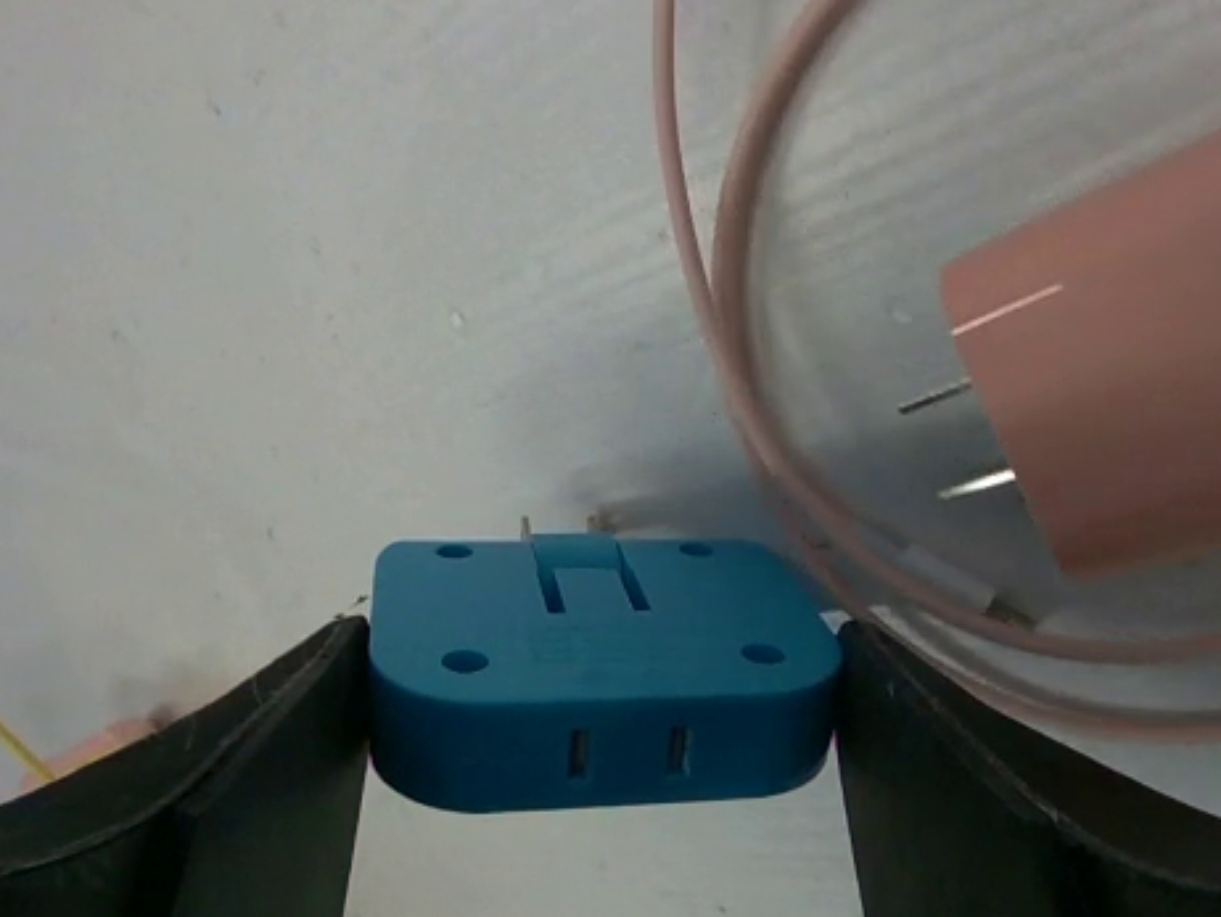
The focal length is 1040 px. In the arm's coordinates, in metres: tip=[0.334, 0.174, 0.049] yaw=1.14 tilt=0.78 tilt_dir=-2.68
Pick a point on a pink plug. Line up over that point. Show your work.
Pink plug: pixel (1203, 323)
Where the gripper would land: (606, 648)
Offset right in the image ~ 0.064 m
Offset up in the image ~ 0.055 m
Image right, in the arm's axes = (cos(yaw), sin(yaw)) = (cos(1.14), sin(1.14)) = (0.418, 0.909)
Image up, in the arm's axes = (-sin(yaw), cos(yaw)) = (-0.909, 0.418)
Move = offset right * image right + offset up * image up = 0.064 * (0.418, 0.909) + 0.055 * (-0.909, 0.418) = (-0.023, 0.081) m
Target = tip + move = (0.334, 0.174) + (-0.023, 0.081) = (0.311, 0.255) m
Length of the move = sqrt((-0.023)**2 + 0.081**2) = 0.084 m
Already lined up (within 0.02 m)? 0.084 >= 0.02, so no
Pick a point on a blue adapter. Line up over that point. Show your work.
Blue adapter: pixel (601, 693)
Where the gripper would land: (606, 648)
Offset right in the image ~ 0.016 m
Offset up in the image ~ 0.011 m (measured parallel to the ground, though from here the point appears below the landing spot)
Image right, in the arm's axes = (cos(yaw), sin(yaw)) = (cos(1.14), sin(1.14)) = (0.418, 0.909)
Image up, in the arm's axes = (-sin(yaw), cos(yaw)) = (-0.909, 0.418)
Move = offset right * image right + offset up * image up = 0.016 * (0.418, 0.909) + 0.011 * (-0.909, 0.418) = (-0.003, 0.019) m
Target = tip + move = (0.334, 0.174) + (-0.003, 0.019) = (0.331, 0.193) m
Length of the move = sqrt((-0.003)**2 + 0.019**2) = 0.019 m
Already lined up (within 0.02 m)? 0.019 < 0.02, so yes
